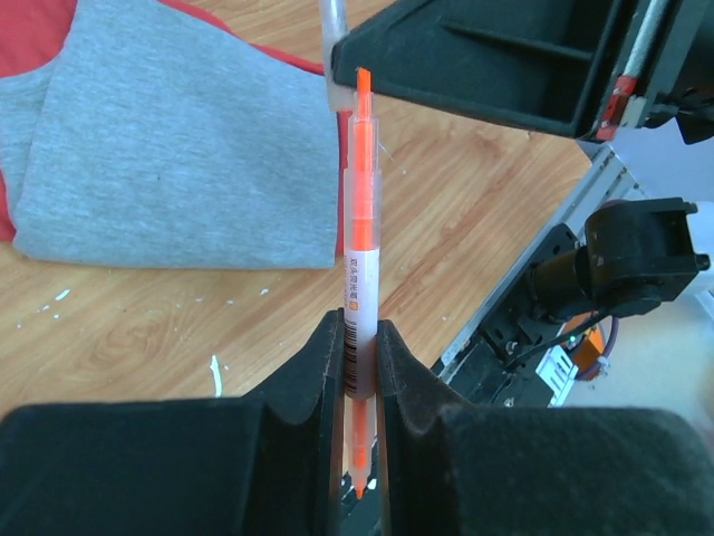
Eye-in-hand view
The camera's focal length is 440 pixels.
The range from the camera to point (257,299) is 31.8 cm.
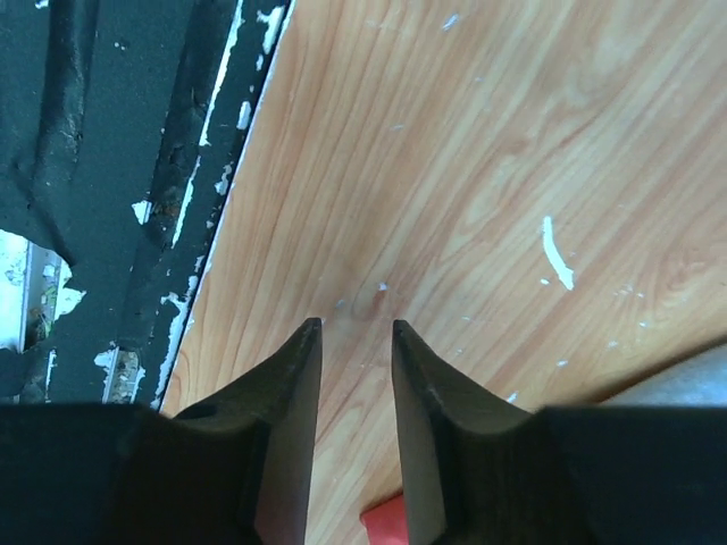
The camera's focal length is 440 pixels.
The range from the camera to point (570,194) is 14.1 cm.
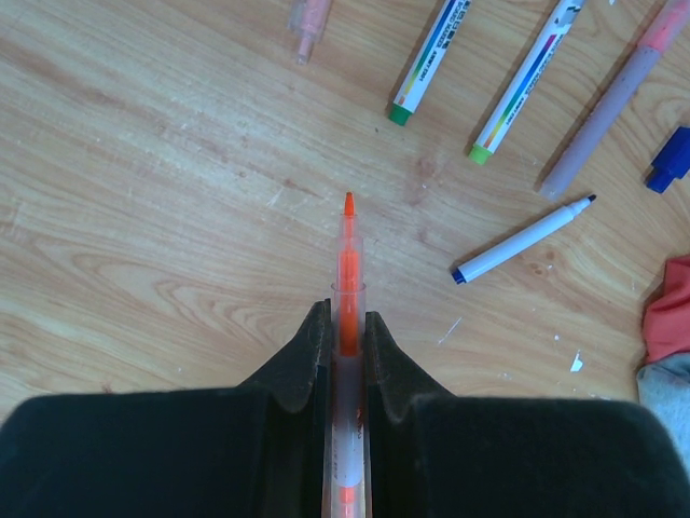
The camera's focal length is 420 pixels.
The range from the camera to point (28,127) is 19.3 cm.
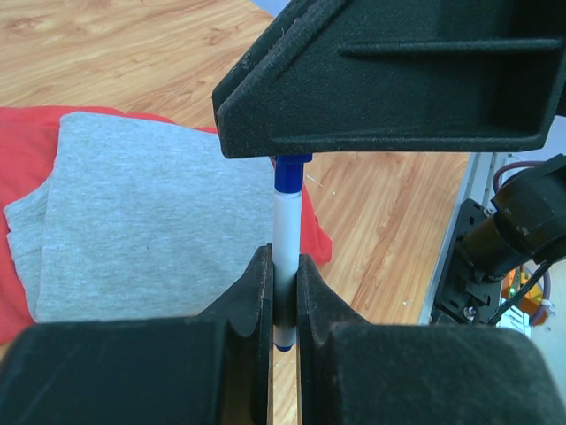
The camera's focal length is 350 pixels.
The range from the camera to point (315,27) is 7.6 cm.
